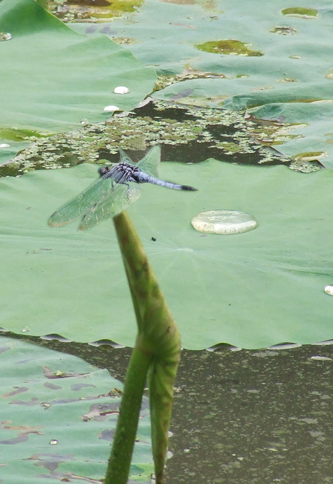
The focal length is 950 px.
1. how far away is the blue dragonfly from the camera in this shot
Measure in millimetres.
Somewhere near 438 mm.
